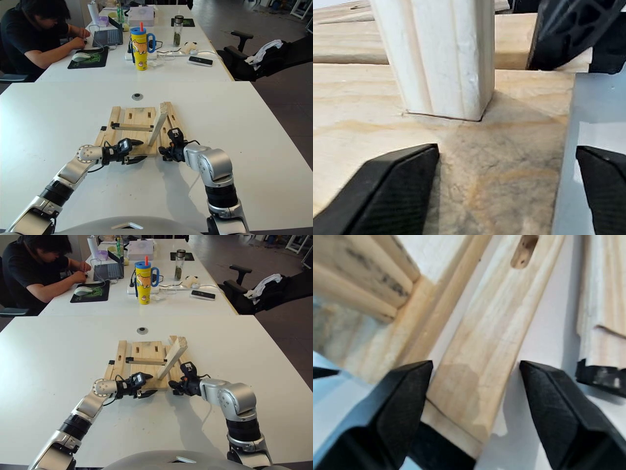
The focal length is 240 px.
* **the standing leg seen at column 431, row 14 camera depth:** 8.8 centimetres
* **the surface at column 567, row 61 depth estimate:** 13.3 centimetres
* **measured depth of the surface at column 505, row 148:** 9.5 centimetres
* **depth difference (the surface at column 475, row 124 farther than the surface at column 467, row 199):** 2.0 centimetres
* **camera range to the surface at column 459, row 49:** 9.2 centimetres
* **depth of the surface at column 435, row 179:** 9.5 centimetres
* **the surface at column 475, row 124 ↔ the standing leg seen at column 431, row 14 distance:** 4.5 centimetres
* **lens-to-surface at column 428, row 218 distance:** 8.6 centimetres
